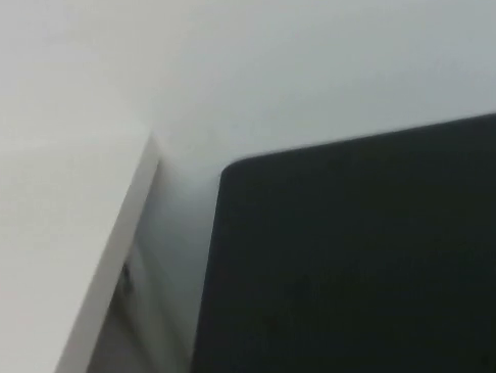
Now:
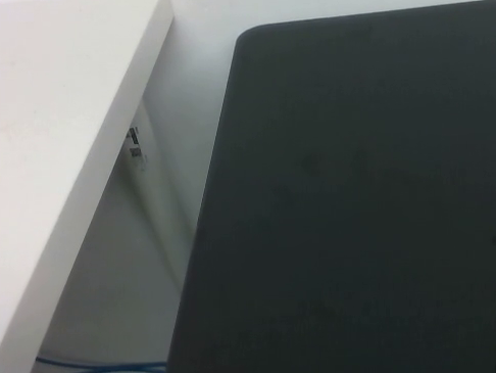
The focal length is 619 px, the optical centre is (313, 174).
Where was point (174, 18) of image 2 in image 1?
[160, 158]
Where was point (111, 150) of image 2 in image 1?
[105, 298]
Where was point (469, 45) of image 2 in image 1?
[442, 163]
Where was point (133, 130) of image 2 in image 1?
[126, 266]
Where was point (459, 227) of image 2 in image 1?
[450, 351]
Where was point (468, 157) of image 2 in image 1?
[452, 277]
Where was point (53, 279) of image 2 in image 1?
out of view
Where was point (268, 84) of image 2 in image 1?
[255, 215]
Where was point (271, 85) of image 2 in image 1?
[258, 216]
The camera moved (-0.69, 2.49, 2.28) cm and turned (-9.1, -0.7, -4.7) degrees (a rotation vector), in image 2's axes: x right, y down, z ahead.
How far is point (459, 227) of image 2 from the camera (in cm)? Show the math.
Match in image 1: (450, 351)
Lens distortion: small
With the camera's turn undone = (450, 351) rotated by (9.1, 0.7, 4.7) degrees = (443, 259)
Disparity in y = 259 - 227 = 32 px
Pixels from centre = 259 - 174 = 85 px
Depth = (focal length * move down - pixels from centre * move ahead) / disparity = (619 * 2.49 - 85 * 2.28) / 32 = (1541.31 - 193.8) / 32 = 1347.51 / 32 = 42.1 cm
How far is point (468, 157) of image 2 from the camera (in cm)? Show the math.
Match in image 1: (452, 277)
Lens distortion: small
With the camera's turn undone = (452, 277) rotated by (9.1, 0.7, 4.7) degrees = (453, 189)
Disparity in y = 189 - 157 = 32 px
Pixels from centre = 189 - 174 = 15 px
Depth = (focal length * move down - pixels from centre * move ahead) / disparity = (619 * 2.49 - 15 * 2.28) / 32 = (1541.31 - 34.2) / 32 = 1507.11 / 32 = 47.1 cm
